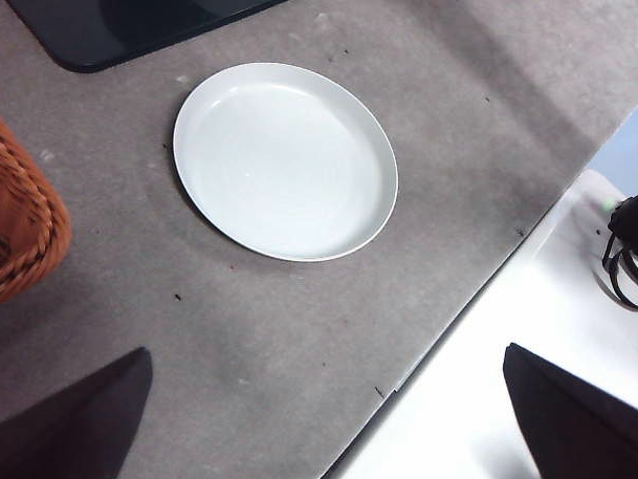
Query: How far is the spot at pixel x=495, y=78 from me, looking through this camera (cm)?
Result: 54.7 cm from the camera.
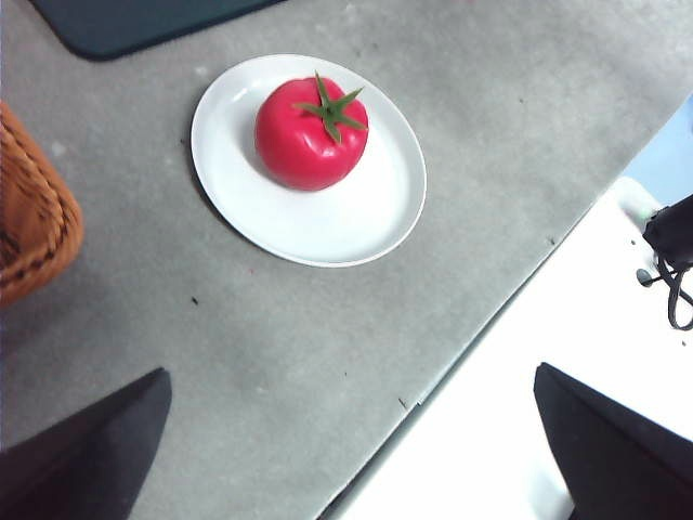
Query: How far is the spot at pixel x=367, y=173 from me, looking through this camera (cm)?
Result: 41.0 cm from the camera.
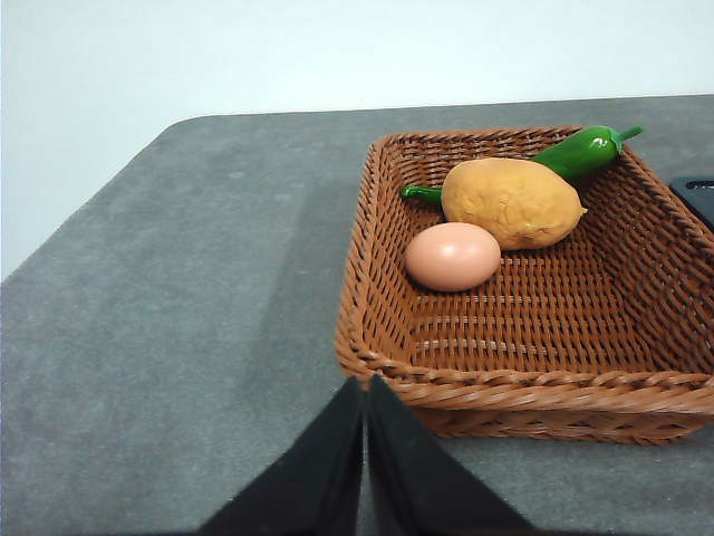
Query: How far is the spot at pixel x=504, y=140 from me, looking through this camera (cm)?
Result: 41.8 cm from the camera.
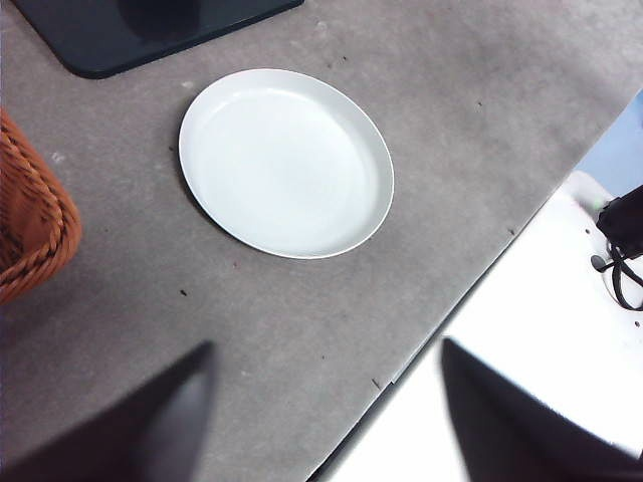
Query: How far is the spot at pixel x=628, y=195 from me, looking through this camera (cm)?
Result: 50.2 cm from the camera.
